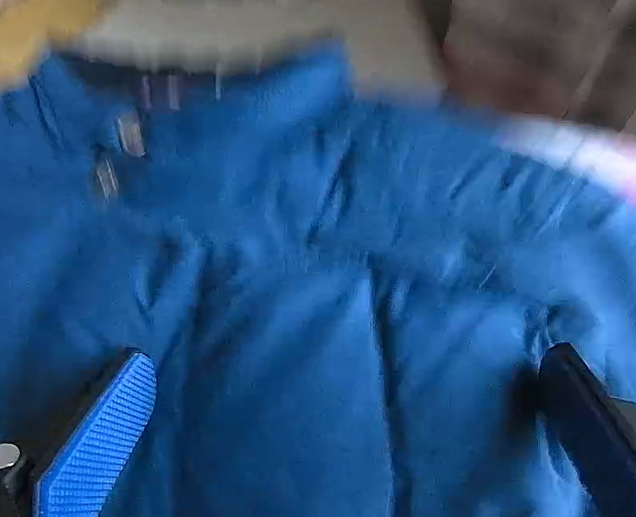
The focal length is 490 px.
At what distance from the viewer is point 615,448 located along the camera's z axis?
0.245ft

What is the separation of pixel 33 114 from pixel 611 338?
0.291 meters

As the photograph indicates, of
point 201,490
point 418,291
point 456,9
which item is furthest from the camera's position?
point 456,9

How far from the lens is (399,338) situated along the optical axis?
0.426 ft

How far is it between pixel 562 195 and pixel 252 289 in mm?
147

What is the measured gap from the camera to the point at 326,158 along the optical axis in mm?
215

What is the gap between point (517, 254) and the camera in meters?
0.170

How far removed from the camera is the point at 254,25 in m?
0.652

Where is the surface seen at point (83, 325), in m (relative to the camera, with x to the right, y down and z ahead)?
(-0.075, 0.022, 0.144)

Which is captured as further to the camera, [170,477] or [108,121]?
[108,121]

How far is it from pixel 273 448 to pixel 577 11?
61.9 cm

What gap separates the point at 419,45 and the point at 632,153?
44.9cm

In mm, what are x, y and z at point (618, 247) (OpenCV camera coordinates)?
(125, -3, 177)

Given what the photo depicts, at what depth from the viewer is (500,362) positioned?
0.410 feet

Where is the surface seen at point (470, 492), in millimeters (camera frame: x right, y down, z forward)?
(35, 57, 104)

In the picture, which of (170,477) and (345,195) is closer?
(170,477)

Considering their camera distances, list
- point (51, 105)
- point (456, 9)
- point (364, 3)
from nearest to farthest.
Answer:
point (51, 105) → point (456, 9) → point (364, 3)

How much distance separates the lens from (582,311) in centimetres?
14.7

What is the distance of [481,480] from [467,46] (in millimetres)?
642

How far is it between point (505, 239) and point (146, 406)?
0.457 ft

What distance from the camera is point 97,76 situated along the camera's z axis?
0.843 feet

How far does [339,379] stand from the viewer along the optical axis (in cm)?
12.3

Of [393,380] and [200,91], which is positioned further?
[200,91]
